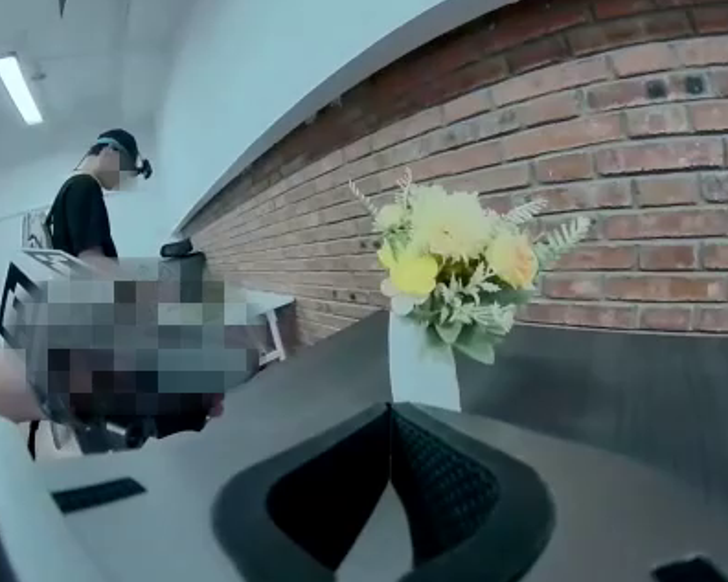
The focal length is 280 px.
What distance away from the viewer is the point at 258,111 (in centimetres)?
88.3

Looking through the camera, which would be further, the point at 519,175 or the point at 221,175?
the point at 221,175

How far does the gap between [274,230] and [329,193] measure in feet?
1.622

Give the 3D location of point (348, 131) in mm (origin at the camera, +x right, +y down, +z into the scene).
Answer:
(-56, -495, 782)

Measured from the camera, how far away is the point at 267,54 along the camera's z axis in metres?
0.753

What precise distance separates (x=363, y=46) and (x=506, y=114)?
0.355 meters

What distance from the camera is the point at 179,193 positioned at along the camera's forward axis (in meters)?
2.180

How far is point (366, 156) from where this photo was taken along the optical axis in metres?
0.764

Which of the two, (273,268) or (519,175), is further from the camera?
(273,268)

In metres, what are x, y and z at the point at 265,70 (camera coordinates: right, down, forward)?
(-0.362, -0.759, 0.782)

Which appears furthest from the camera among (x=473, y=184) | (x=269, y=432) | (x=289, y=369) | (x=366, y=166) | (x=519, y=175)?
(x=366, y=166)

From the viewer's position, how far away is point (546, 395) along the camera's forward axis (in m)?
0.355

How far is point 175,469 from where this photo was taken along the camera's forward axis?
371 mm

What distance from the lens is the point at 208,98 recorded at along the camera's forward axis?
1232 mm

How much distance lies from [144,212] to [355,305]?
11.454ft

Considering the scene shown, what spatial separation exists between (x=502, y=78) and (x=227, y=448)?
2.830 feet

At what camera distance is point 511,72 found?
1.364ft

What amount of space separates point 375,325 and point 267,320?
0.714m

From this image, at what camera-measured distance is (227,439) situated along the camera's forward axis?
0.431m

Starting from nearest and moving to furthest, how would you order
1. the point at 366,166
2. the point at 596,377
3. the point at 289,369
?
the point at 596,377, the point at 289,369, the point at 366,166

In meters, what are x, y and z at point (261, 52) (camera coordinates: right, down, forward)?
(-0.388, -0.845, 0.773)

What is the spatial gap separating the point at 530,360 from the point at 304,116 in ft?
3.111

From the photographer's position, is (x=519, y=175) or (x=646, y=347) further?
(x=519, y=175)
